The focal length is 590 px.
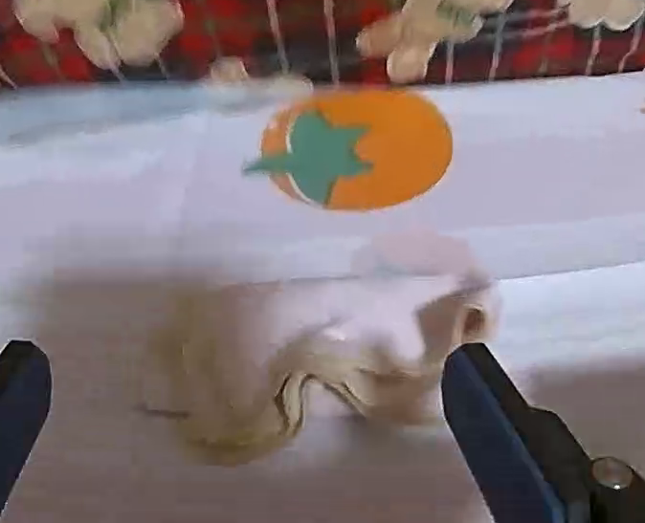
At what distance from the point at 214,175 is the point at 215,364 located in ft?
0.368

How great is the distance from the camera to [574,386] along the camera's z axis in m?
0.171

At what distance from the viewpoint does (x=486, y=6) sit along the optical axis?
247 millimetres

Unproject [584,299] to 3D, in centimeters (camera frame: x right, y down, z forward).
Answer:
(9.3, 1.5, 19.3)

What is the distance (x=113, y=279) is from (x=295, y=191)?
8.4 cm

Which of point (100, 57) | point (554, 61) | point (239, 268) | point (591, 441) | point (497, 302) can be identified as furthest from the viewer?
point (554, 61)

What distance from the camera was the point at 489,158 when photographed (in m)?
0.253

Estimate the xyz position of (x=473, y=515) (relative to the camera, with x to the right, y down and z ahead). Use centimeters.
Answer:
(4.3, 7.0, 14.8)

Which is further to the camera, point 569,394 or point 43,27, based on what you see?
point 43,27

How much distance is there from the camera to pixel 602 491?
2.99 inches

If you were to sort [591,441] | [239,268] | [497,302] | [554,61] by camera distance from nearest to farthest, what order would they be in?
[591,441] → [497,302] → [239,268] → [554,61]

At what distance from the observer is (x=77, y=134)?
28.9 cm

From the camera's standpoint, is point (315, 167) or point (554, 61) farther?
point (554, 61)

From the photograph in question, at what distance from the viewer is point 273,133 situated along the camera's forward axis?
275mm

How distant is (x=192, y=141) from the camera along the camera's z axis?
0.276 meters

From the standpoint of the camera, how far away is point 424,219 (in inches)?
9.08

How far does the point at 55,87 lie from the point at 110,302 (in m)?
0.133

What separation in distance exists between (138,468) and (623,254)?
0.608 feet

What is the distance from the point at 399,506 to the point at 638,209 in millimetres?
155

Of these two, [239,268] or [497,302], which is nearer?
[497,302]

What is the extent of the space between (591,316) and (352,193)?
0.361 ft

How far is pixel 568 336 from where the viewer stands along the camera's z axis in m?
0.184

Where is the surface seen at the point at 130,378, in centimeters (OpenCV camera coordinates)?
(-6.3, 4.0, 18.8)
